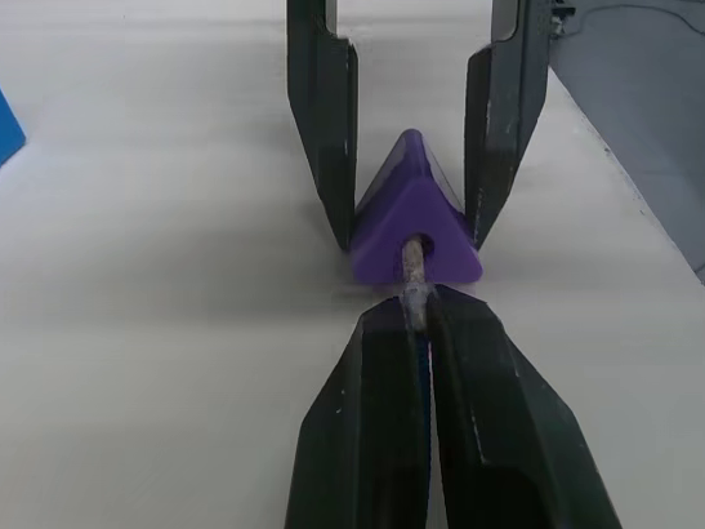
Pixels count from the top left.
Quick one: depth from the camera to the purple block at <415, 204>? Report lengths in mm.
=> 109 millimeters
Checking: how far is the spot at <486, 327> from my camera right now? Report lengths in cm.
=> 7.8 centimeters
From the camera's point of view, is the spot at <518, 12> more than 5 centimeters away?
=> yes
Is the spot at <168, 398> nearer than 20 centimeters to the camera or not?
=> yes
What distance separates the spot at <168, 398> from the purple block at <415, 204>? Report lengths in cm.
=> 6.6 centimeters
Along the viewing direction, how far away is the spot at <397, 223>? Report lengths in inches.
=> 4.4 inches
